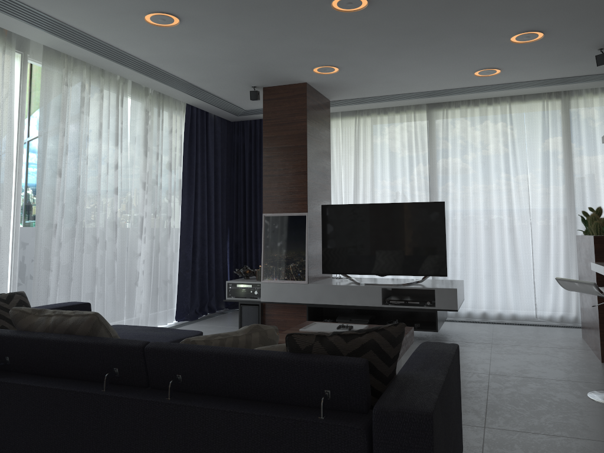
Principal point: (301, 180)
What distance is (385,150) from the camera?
6.59m

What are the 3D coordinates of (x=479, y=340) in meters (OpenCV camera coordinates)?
(1.65, 1.49, 4.83)

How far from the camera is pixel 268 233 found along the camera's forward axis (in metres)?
5.36

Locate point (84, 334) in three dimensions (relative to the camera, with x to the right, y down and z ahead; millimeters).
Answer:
(-854, 606, 2047)

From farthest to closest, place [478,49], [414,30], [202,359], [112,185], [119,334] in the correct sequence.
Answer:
[112,185]
[478,49]
[414,30]
[119,334]
[202,359]

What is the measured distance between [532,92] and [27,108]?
5.14 metres

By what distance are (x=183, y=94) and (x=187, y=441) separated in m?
4.60

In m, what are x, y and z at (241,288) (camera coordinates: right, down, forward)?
(-0.63, 1.13, 5.43)

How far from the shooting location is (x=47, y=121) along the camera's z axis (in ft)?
14.2

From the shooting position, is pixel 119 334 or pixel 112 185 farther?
pixel 112 185

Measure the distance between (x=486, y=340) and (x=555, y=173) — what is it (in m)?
2.15

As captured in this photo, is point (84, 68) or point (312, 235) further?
point (312, 235)

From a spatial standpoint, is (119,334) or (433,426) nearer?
(433,426)

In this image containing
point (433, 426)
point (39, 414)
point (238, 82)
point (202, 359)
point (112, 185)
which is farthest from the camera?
point (238, 82)

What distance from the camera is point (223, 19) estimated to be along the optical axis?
380 cm

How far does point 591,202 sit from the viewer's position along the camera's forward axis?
5662 millimetres

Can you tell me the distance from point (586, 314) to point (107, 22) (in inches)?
183

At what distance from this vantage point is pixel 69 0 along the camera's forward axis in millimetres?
3463

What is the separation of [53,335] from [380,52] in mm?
3426

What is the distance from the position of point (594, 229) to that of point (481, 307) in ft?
6.84

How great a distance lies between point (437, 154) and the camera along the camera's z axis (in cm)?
631

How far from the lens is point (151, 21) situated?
12.5 feet

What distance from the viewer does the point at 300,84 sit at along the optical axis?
540 centimetres
